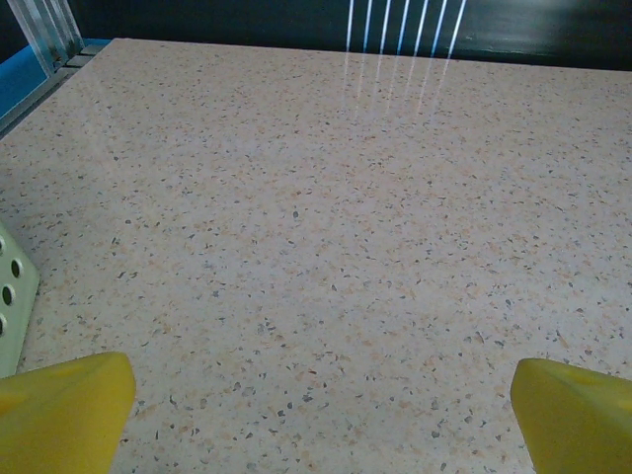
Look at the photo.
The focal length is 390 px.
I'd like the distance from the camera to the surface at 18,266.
approx. 6.8 inches
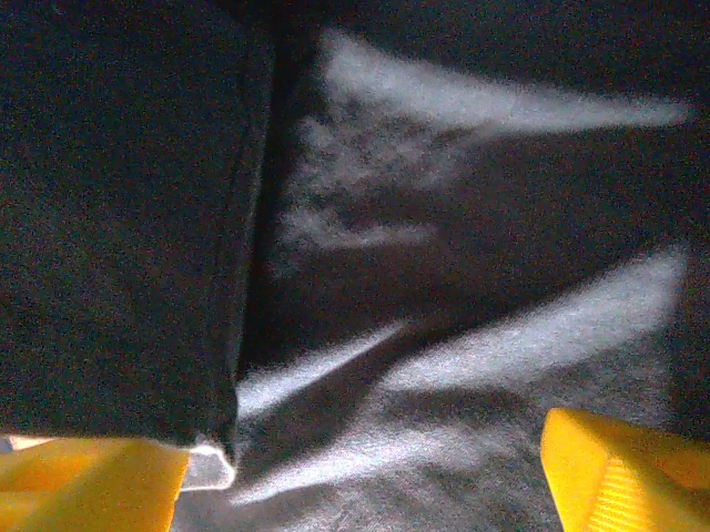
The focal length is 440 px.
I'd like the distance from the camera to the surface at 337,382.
approx. 6.4 inches
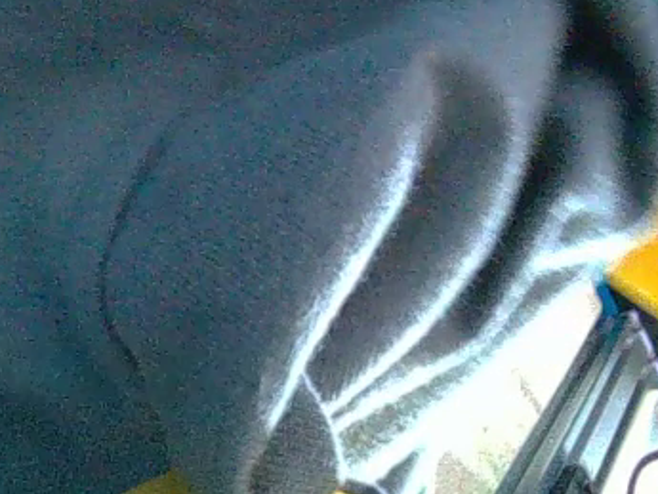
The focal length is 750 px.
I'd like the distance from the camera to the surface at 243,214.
approx. 2.9 inches
